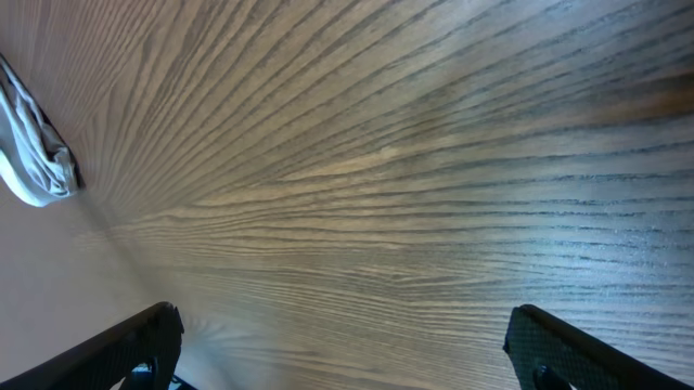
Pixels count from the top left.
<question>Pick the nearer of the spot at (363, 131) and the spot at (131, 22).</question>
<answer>the spot at (363, 131)</answer>
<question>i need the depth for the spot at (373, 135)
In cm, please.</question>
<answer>16.4 centimeters</answer>
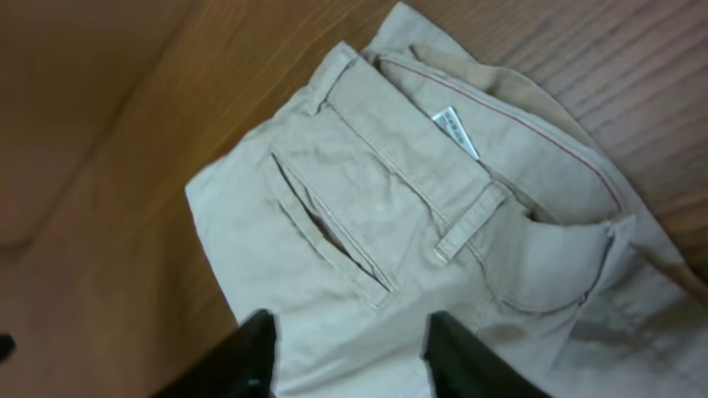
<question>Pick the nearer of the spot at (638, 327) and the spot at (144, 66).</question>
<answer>the spot at (638, 327)</answer>
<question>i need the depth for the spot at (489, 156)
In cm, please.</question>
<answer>21.3 centimeters</answer>
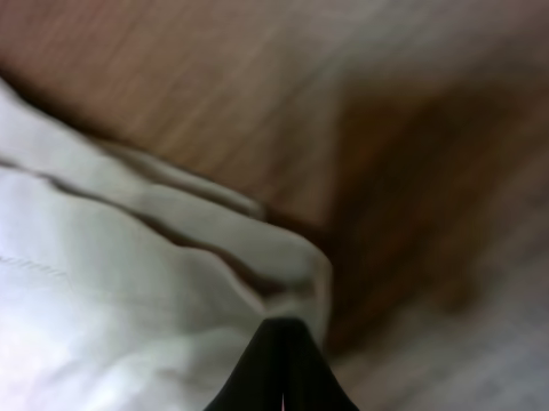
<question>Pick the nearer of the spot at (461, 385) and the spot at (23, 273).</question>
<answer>the spot at (461, 385)</answer>
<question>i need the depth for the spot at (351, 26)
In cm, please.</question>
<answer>7.6 centimeters</answer>
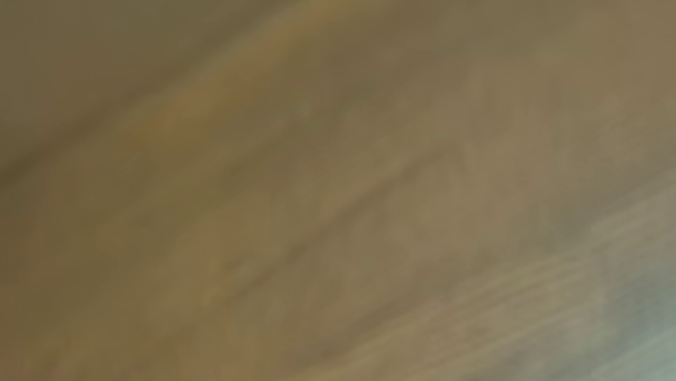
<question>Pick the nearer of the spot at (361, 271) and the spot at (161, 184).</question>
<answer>the spot at (361, 271)</answer>
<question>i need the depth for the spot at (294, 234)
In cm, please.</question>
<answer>60.7 centimeters</answer>
